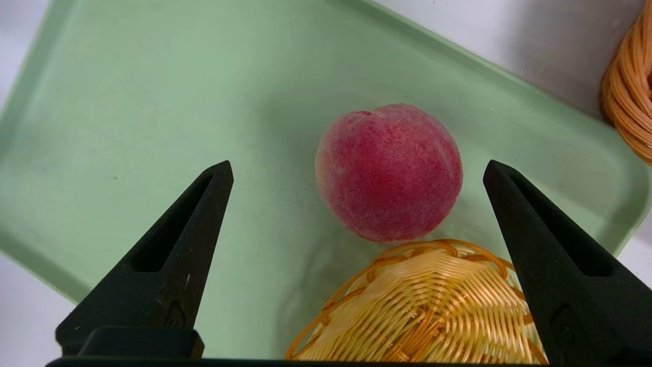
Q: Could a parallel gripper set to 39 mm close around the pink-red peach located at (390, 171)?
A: No.
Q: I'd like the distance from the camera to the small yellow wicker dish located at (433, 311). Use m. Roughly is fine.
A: 0.19 m.
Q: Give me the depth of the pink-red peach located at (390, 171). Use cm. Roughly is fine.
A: 13 cm.
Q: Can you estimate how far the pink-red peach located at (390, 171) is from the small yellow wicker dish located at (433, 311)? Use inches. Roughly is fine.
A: 4 in.
